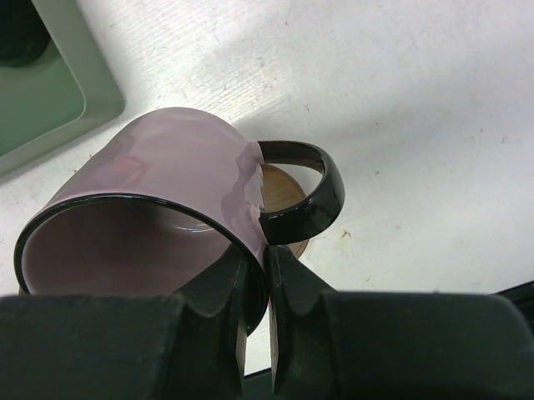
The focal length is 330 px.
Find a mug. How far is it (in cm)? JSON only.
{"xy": [78, 242], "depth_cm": 13.6}
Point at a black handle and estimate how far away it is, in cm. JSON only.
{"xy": [299, 222], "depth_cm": 11.0}
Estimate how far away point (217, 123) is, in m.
0.151
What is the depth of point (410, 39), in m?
0.251
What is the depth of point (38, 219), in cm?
10.3
